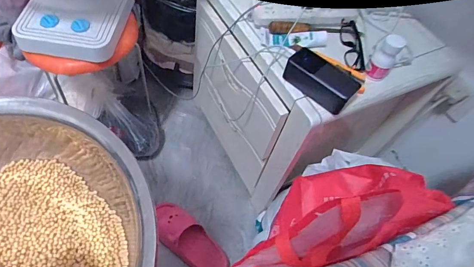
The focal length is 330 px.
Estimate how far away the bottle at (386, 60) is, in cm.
63.5
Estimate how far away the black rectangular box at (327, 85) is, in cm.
61.4
